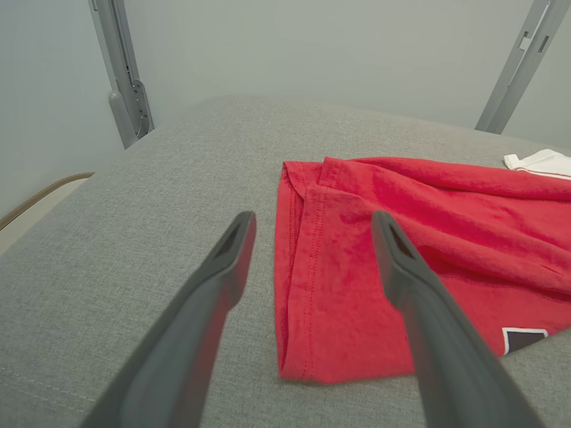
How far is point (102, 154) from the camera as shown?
750 mm

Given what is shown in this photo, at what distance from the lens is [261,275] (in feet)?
0.729

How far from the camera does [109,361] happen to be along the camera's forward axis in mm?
188

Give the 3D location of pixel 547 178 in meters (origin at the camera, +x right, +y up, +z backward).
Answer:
(0.252, 0.034, -0.257)

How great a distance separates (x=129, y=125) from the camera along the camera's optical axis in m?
0.818

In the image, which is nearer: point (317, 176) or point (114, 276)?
point (114, 276)

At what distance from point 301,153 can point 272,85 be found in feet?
1.735

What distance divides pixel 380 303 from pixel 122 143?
2.782 feet

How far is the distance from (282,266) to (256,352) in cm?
6.3

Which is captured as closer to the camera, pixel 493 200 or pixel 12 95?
pixel 493 200

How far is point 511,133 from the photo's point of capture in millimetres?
723

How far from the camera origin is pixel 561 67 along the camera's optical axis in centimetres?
60.1

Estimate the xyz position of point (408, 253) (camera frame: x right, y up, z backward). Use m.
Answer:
(0.037, -0.012, -0.085)

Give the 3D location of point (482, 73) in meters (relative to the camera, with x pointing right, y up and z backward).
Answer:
(0.475, 0.340, -0.651)

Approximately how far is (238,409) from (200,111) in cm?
40.4

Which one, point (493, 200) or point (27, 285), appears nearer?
point (27, 285)

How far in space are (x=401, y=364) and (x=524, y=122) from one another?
0.823 m

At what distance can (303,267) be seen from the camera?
220mm

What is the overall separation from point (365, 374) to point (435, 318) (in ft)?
0.446

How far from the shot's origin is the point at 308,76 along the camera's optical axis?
750 mm

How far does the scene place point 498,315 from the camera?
18.9 centimetres

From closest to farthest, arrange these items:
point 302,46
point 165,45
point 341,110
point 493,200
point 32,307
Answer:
point 32,307, point 493,200, point 341,110, point 302,46, point 165,45

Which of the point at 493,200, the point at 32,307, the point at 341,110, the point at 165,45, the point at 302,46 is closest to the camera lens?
the point at 32,307
